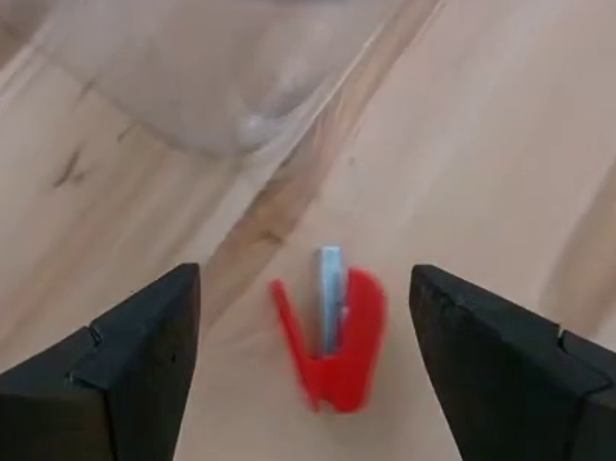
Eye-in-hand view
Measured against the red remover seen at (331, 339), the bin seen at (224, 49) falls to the left in the image.
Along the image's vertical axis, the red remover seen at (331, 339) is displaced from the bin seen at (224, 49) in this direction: down.
